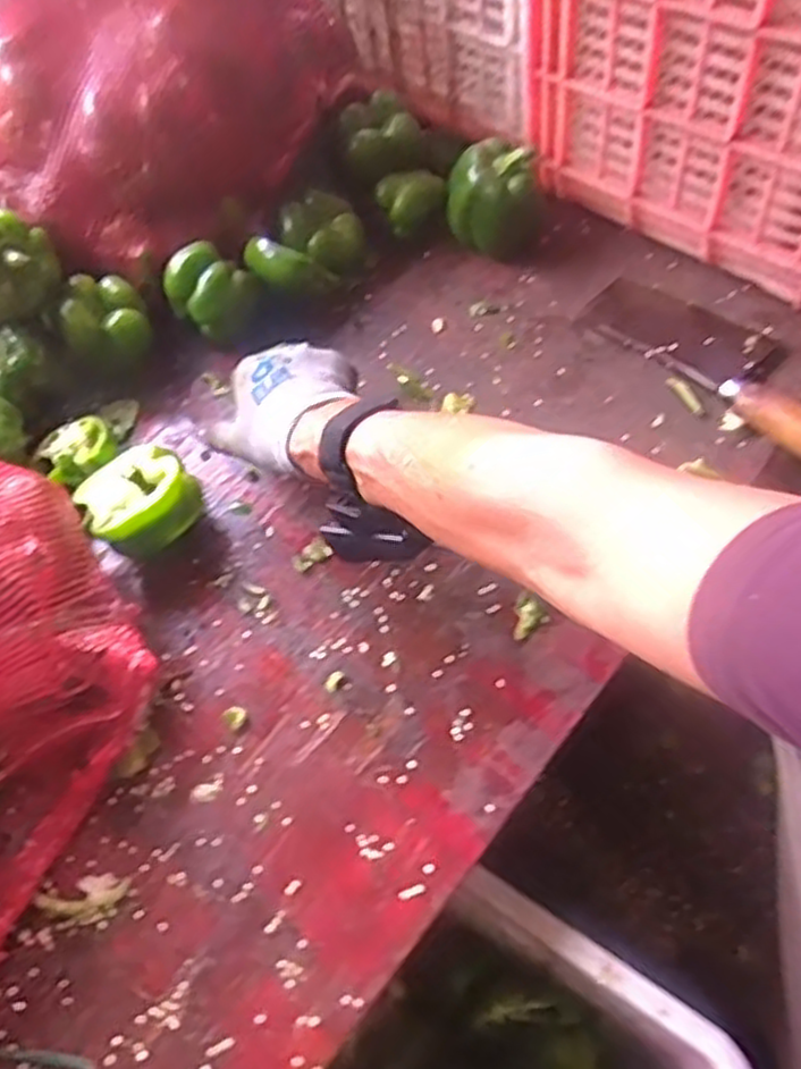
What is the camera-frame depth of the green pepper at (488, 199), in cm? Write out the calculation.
Edge pixels: (495, 137), (495, 260)
True size parallel to the image plane ≈ 10.6 cm
Size in pixels = 260 − 137 = 123 px
Focal length ≈ 830 px
Depth = focal length × true size ÷ size in pixels = 830 × 10.6 ÷ 123 = 71.5 cm
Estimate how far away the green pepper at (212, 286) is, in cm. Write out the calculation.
Edge pixels: (167, 260), (251, 323)
True size parallel to the image plane ≈ 8.7 cm
Size in pixels = √((251 − 167)² + (323 − 260)²) = 105 px
Depth = focal length × true size ÷ size in pixels = 830 × 8.7 ÷ 105 = 68.8 cm
